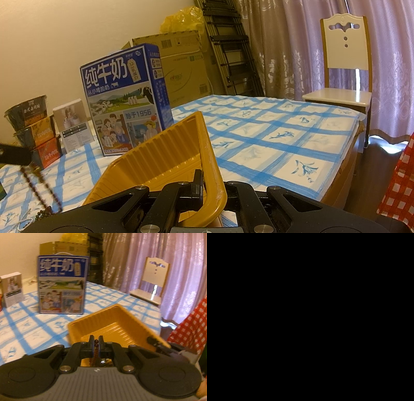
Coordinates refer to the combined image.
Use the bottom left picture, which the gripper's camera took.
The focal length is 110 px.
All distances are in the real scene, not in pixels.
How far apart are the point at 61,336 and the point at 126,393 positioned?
0.355 metres

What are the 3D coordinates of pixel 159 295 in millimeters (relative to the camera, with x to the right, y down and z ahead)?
(792, -283, 1328)

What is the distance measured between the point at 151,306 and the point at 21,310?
2.733 feet

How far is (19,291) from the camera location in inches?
18.39

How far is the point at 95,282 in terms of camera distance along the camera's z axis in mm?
1794

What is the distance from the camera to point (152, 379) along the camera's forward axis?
4.9cm

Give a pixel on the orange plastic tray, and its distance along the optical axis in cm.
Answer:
(118,327), 39.9 cm

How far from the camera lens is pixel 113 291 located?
0.916 m

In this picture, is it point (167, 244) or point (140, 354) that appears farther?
point (167, 244)

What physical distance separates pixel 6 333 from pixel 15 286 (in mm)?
304

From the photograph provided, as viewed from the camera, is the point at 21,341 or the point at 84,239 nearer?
the point at 21,341

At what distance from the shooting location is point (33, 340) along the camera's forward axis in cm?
30.8

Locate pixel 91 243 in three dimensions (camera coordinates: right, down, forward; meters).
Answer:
(-0.163, -1.140, 1.386)

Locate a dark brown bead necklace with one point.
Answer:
(94, 355)

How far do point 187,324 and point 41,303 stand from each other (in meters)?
0.966

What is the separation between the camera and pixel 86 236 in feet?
3.545

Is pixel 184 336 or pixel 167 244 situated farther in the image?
pixel 167 244

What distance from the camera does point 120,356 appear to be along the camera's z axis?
2.99 inches

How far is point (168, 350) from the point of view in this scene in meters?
0.179
